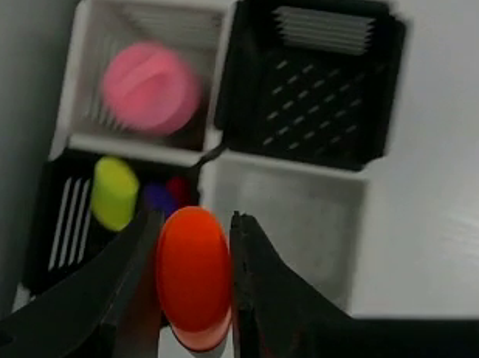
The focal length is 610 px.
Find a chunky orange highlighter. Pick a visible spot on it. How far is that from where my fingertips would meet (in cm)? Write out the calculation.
Where the fingertips would meet: pixel (193, 225), depth ≈ 14.9 cm
Chunky orange highlighter: pixel (192, 250), depth ≈ 11.5 cm
Ahead = object depth − fingertip depth = 11.5 − 14.9 = -3.4 cm
Right of the fingertips ≈ 0.1 cm
Down from the fingertips ≈ 0.1 cm
Total distance = √(ahead² + right² + down²) = √((-3.4)² + 0.1² + 0.1²) = 3.4 cm
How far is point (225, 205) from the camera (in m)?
0.35
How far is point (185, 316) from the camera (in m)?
0.11
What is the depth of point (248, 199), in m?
0.40
